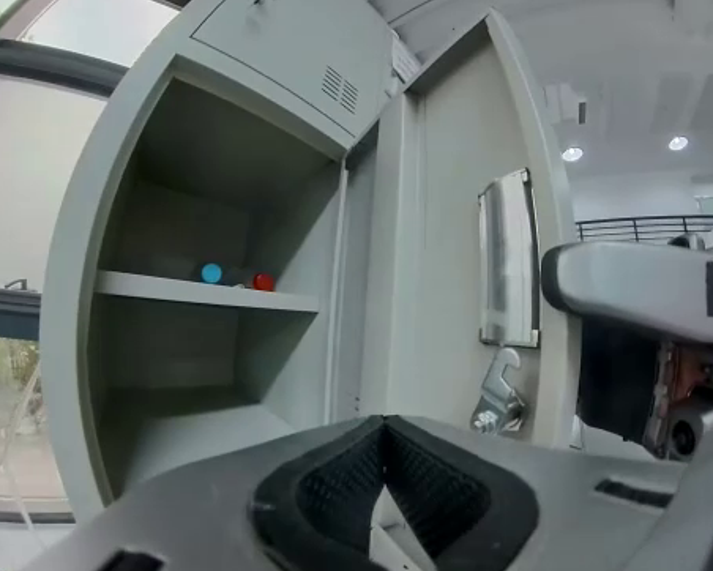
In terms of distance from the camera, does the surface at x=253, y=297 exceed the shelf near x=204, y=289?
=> Yes
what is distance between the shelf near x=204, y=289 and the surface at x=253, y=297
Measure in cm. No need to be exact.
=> Just about 6 centimetres.
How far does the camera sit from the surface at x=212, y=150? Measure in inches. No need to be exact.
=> Somewhere near 13 inches.
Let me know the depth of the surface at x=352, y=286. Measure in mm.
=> About 282 millimetres from the camera.
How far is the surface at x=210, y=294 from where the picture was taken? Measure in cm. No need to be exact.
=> About 24 centimetres.
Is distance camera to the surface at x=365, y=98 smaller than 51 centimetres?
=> Yes
